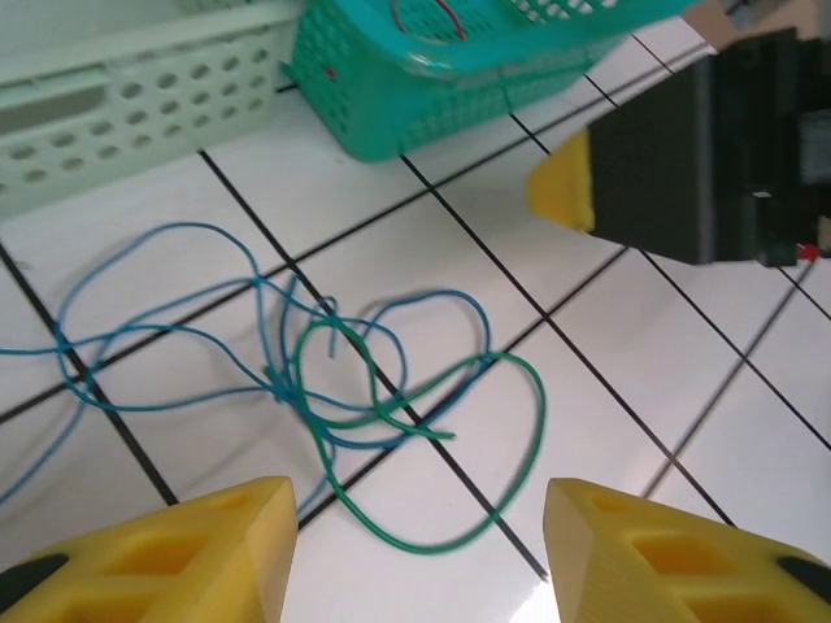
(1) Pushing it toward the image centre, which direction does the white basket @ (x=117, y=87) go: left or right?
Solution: Right.
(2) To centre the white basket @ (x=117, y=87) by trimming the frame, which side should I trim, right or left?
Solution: Right.
